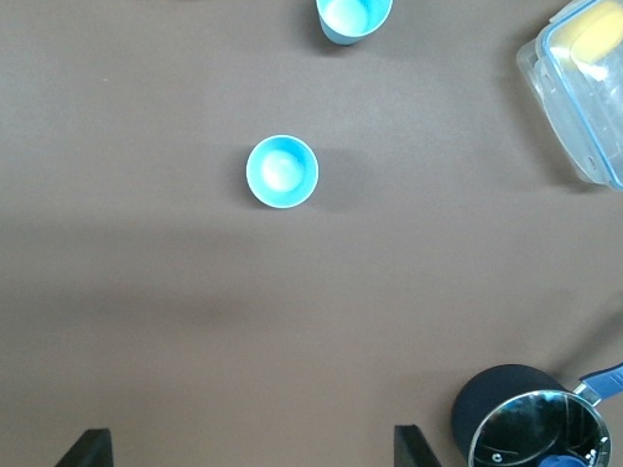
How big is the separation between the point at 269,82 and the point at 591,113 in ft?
1.212

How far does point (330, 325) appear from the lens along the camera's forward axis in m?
0.629

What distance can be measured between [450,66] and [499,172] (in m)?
0.143

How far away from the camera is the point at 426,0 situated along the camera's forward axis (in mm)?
577

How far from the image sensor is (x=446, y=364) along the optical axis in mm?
644

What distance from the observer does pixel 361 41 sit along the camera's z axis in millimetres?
583

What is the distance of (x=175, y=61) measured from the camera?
57.4 cm

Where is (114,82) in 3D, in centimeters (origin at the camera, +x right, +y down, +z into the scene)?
(-23.8, -18.2, 57.3)

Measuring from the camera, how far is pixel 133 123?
22.89 inches

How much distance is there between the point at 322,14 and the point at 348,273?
309 mm

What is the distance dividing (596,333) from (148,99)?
0.651m

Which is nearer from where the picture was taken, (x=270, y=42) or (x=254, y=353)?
(x=270, y=42)

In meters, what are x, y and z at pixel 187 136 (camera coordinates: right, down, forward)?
(-0.152, -0.118, 0.587)

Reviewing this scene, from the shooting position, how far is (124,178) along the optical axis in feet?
1.934

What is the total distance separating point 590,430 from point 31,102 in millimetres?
781

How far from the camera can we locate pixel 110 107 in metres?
0.577

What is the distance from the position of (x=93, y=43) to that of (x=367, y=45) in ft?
1.068

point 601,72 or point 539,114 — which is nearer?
point 601,72

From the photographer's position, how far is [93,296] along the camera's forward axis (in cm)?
60.8

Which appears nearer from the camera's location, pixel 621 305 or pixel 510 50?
pixel 510 50

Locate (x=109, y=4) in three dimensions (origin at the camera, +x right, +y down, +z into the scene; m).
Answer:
(-0.237, -0.269, 0.561)
